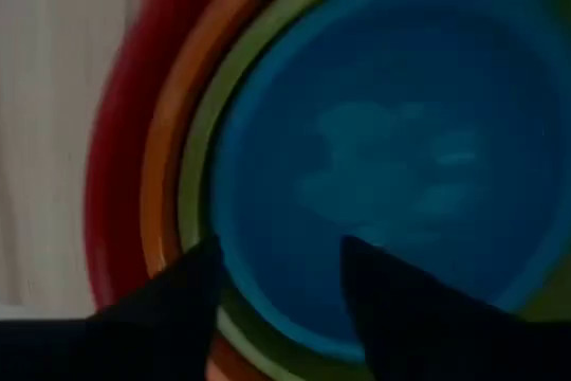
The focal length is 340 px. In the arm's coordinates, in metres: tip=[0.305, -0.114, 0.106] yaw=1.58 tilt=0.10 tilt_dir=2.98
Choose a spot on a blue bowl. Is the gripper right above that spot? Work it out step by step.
Blue bowl: at (431, 168)
Going straight down, the gripper lands at: (271, 181)
Offset right in the image ≈ 0.081 m
Offset up in the image ≈ 0.015 m
Image right, in the arm's axes = (cos(yaw), sin(yaw)) = (cos(1.58), sin(1.58)) = (-0.009, 1.000)
Image up, in the arm's axes = (-sin(yaw), cos(yaw)) = (-1.000, -0.009)
Move = offset right × image right + offset up × image up = 0.081 × (-0.009, 1.000) + 0.015 × (-1.000, -0.009) = (-0.016, 0.081) m
Goal = tip + move = (0.305, -0.114) + (-0.016, 0.081) = (0.289, -0.033) m
Length of the move = √((-0.016)² + 0.081²) = 0.083 m
Lined up (within 0.02 m)? 0.083 ≥ 0.02, so no
